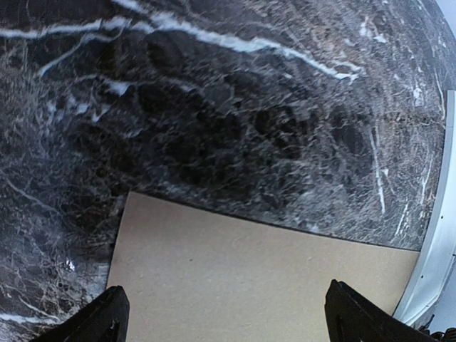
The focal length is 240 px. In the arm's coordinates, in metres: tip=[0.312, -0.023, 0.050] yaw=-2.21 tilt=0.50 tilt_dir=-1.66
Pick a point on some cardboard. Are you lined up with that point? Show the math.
Cardboard: pixel (204, 276)
Going straight down, the gripper lands at: (196, 260)
Gap right in the picture: about 0.004 m
Gap up in the picture: about -0.012 m
Picture right, in the arm's axes = (cos(yaw), sin(yaw)) = (cos(-2.21), sin(-2.21)) = (-0.597, -0.803)
Picture up, in the arm's axes = (-sin(yaw), cos(yaw)) = (0.803, -0.597)
Move = gap right * picture right + gap up * picture up = 0.004 * (-0.597, -0.803) + (-0.012) * (0.803, -0.597) = (-0.012, 0.004) m
Goal = tip + move = (0.312, -0.023) + (-0.012, 0.004) = (0.300, -0.019) m
Distance to move = sqrt((-0.012)^2 + 0.004^2) = 0.013 m
Lined up (within 0.02 m)? 0.013 < 0.02, so yes
